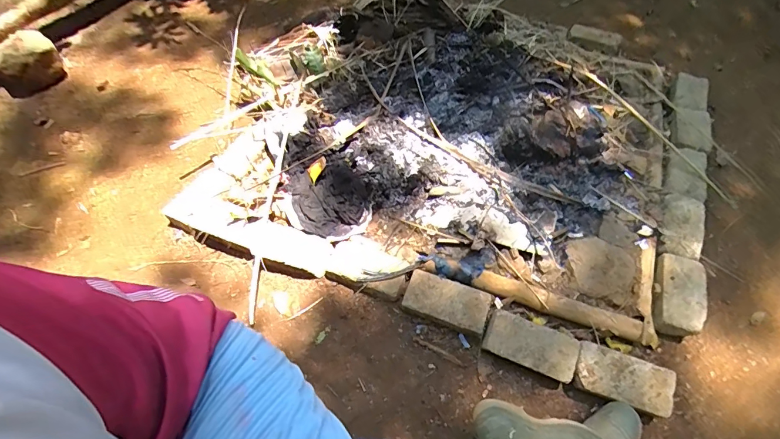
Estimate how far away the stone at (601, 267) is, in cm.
107.9
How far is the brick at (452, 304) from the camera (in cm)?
104.7
